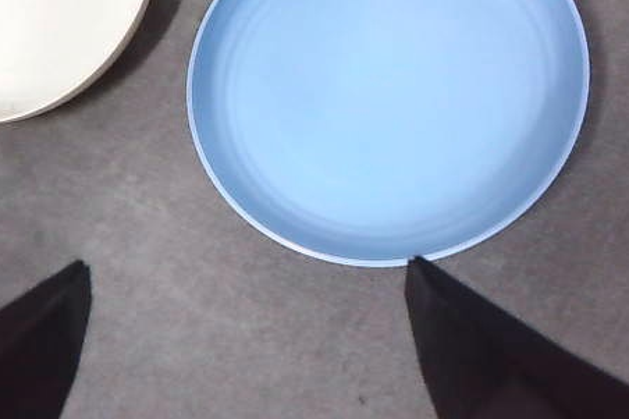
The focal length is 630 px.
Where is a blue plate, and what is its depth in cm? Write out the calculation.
Position in the image: (390, 74)
Edges: (188, 82), (587, 82)
Size in the image = 587 - 188 = 399 px
Physical size ≈ 19.9 cm
Depth = focal length × physical size / size in the image = 630 × 19.9 / 399 = 31.4 cm
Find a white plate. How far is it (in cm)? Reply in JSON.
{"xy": [9, 9], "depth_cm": 42.2}
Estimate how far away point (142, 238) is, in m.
0.355
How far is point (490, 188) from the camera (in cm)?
30.1
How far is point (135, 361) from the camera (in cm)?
33.4
